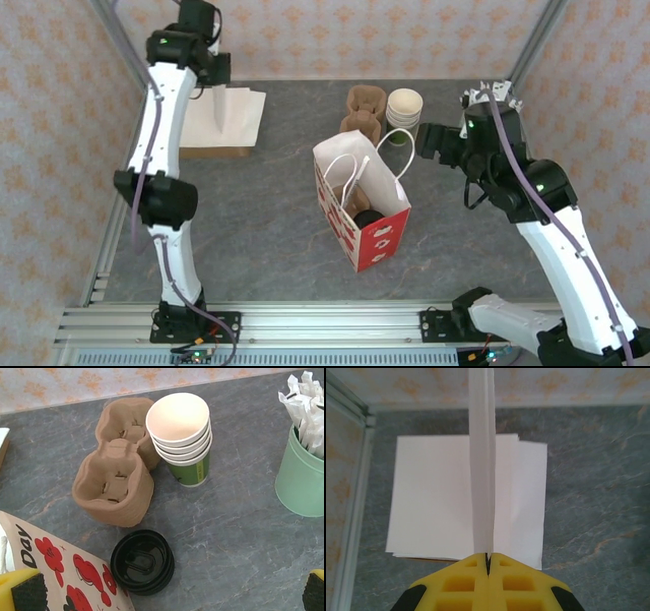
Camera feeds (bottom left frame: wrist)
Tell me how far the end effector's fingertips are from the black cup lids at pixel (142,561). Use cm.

about 33.3 cm

